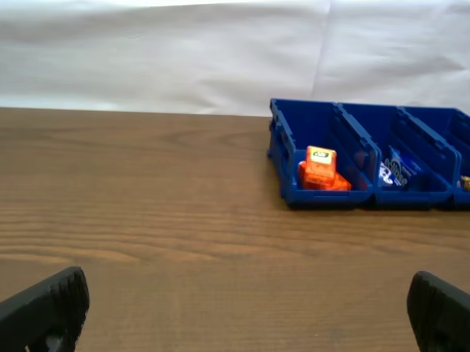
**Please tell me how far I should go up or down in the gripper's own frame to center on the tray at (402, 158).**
Down 4.4 inches

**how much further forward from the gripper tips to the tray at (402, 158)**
About 13.5 inches

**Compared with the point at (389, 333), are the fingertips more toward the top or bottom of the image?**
Top

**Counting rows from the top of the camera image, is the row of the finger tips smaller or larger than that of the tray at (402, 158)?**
Larger

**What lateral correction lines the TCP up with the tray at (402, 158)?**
Right 7.6 inches

